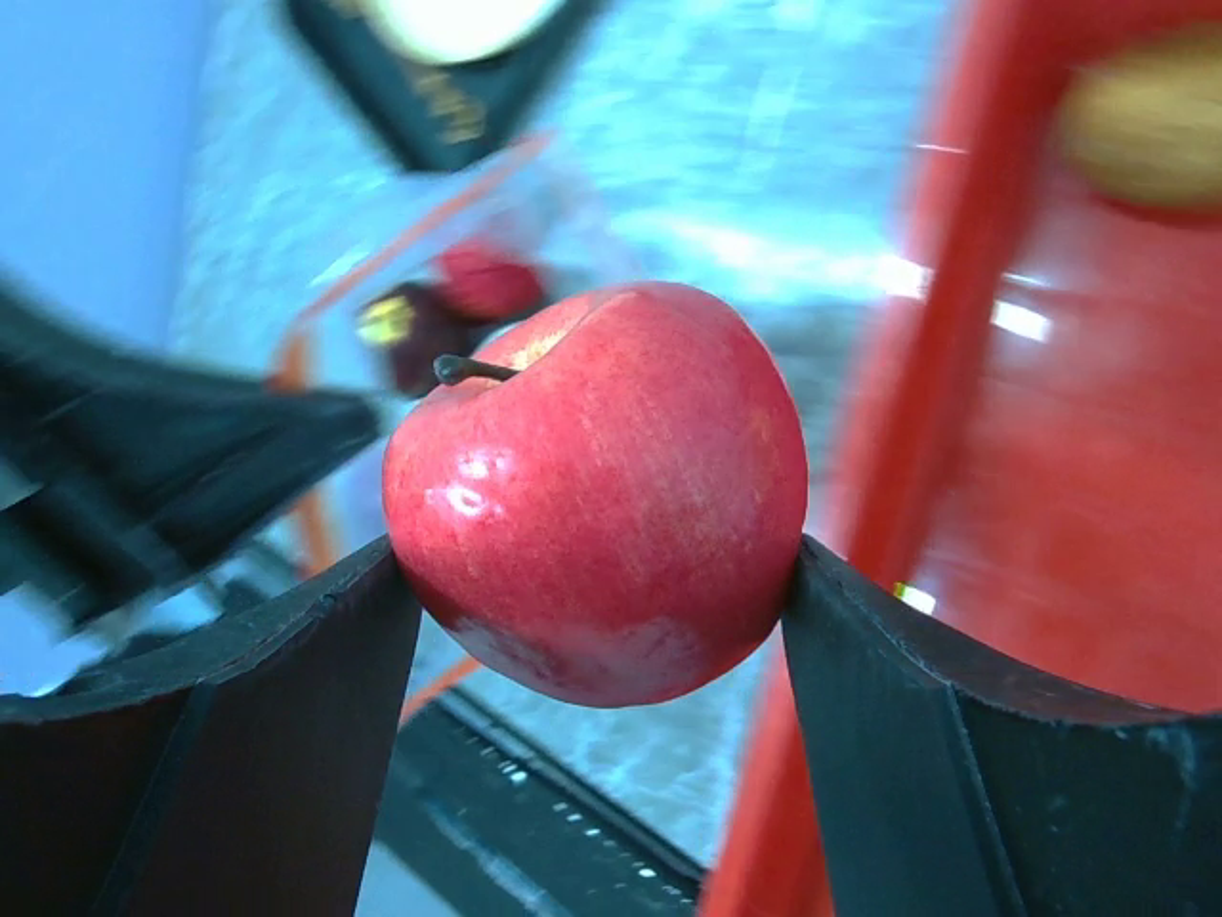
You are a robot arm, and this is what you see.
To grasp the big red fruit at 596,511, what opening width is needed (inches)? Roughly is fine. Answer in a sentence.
The physical width of the big red fruit at 596,511 comes out to 3in.
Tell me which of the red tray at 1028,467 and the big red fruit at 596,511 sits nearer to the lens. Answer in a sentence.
Of the two, the red tray at 1028,467 and the big red fruit at 596,511, the one nearest the camera is the big red fruit.
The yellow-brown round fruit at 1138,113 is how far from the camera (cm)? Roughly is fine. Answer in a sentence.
The distance from the camera to the yellow-brown round fruit at 1138,113 is 24cm.
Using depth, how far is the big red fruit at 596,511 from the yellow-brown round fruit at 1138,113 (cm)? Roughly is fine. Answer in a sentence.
The segment joining the big red fruit at 596,511 and the yellow-brown round fruit at 1138,113 has a length of 24cm.
